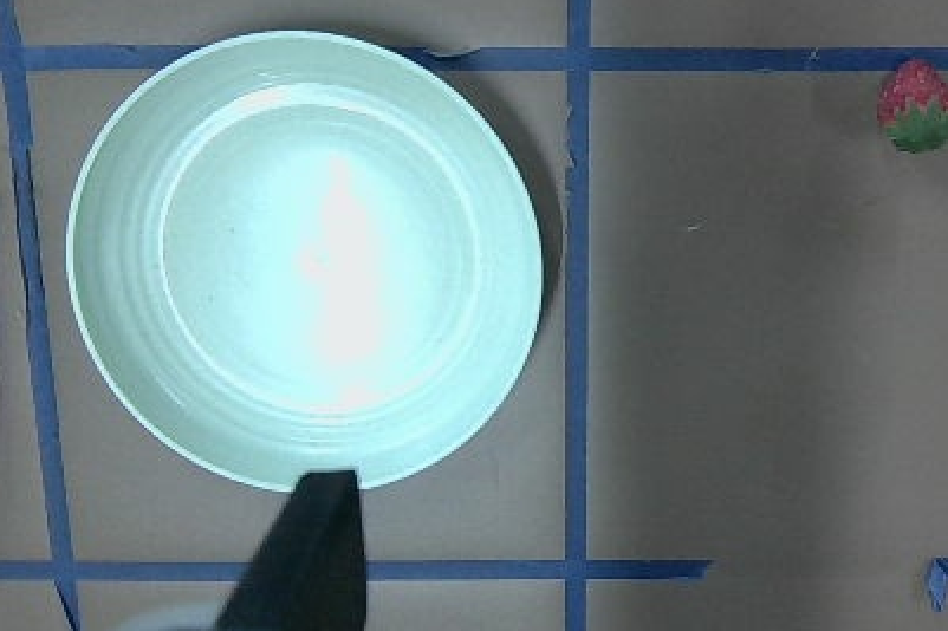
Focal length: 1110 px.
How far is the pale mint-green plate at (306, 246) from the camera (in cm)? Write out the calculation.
Physical size ≈ 19.4 cm
Opposite edges: (69, 261), (540, 261)
Size in pixels = 540 − 69 = 471 px
Depth = focal length × physical size / size in pixels = 1110 × 19.4 / 471 = 45.7 cm
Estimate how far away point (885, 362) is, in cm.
49.3
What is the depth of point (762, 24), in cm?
46.1
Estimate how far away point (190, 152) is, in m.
0.459
